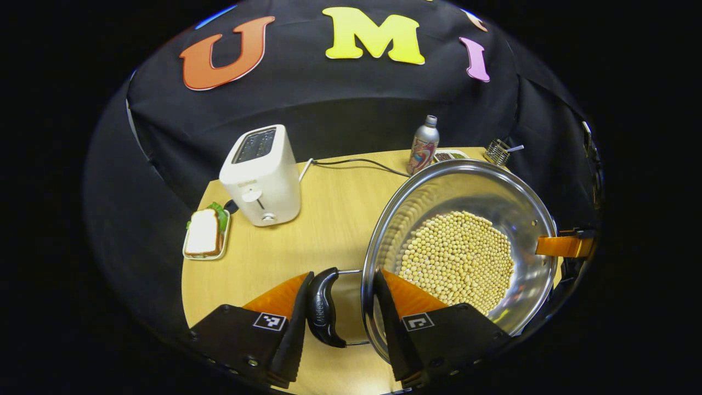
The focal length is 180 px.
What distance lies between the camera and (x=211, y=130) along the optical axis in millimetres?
365

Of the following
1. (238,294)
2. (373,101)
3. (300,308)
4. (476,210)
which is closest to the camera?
(300,308)

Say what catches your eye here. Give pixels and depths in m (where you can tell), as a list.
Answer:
- sandwich (204,233): 0.268 m
- pot (460,252): 0.158 m
- dark handle (322,307): 0.090 m
- light wooden table (285,252): 0.297 m
- printed bottle (423,145): 0.358 m
- wire rack (498,151)

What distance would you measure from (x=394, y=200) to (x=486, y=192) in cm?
13.3

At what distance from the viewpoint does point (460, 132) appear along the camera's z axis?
606mm

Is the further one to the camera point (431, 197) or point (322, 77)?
point (322, 77)

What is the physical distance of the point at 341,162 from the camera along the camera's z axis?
0.481 metres

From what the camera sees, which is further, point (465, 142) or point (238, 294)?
point (465, 142)

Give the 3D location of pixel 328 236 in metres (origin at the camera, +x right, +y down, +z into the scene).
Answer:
(-0.039, 0.078, 0.326)

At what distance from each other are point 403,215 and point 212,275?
1.211 ft

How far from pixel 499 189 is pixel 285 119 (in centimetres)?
52.7

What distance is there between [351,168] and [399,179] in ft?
0.439

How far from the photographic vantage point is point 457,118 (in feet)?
1.817

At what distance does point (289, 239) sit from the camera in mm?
317

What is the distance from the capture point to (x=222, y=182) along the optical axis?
8.94 inches

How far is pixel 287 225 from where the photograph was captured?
0.338 meters

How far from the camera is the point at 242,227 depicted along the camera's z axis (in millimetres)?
328

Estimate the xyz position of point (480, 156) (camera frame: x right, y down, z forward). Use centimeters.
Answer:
(49.9, -19.1, 51.3)
